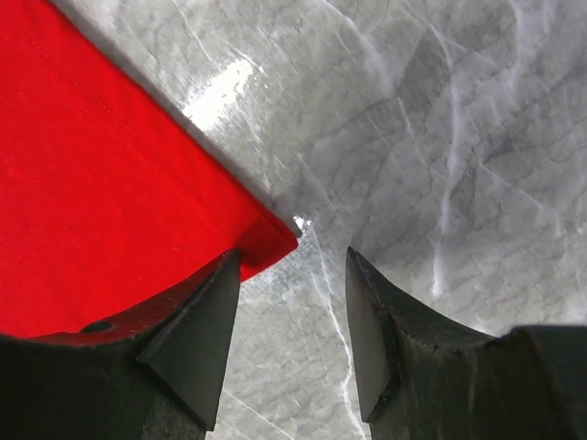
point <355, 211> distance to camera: 14.0 centimeters
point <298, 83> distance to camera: 12.2 centimeters
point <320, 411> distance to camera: 19.9 centimeters
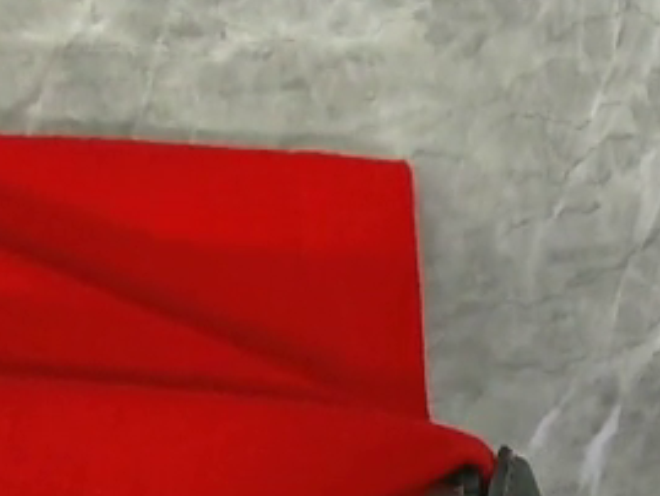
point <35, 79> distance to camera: 19.9 centimeters
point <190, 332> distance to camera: 19.5 centimeters
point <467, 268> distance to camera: 21.6 centimeters
